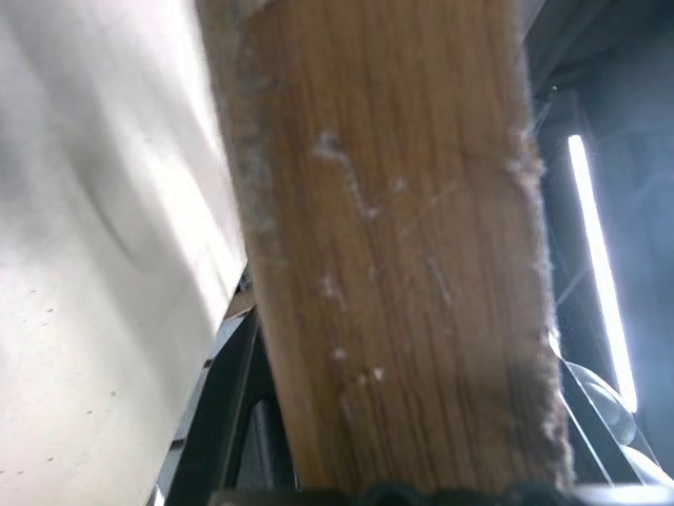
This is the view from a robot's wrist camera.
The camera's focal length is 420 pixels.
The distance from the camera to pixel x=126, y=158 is 26.2 centimeters.
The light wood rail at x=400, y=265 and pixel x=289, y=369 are 2.3 centimeters apart.
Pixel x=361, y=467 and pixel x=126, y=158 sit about 25.8 centimeters from each other.
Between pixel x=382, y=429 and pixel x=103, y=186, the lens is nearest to pixel x=382, y=429.
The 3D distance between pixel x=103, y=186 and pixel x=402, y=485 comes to 23.4 centimeters.
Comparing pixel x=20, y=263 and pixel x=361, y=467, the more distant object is pixel x=20, y=263.
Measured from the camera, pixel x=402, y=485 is 6.3 centimeters away.
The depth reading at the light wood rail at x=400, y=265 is 5.9 centimeters.
